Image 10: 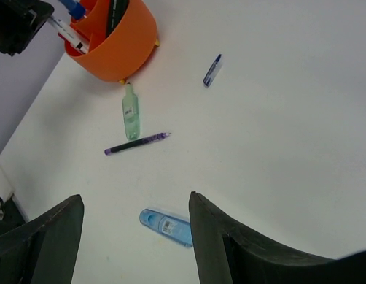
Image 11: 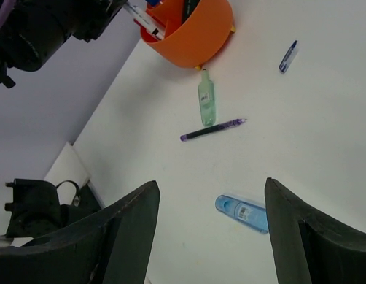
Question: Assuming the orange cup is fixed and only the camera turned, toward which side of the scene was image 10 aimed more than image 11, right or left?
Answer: right

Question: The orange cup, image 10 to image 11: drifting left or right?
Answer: right

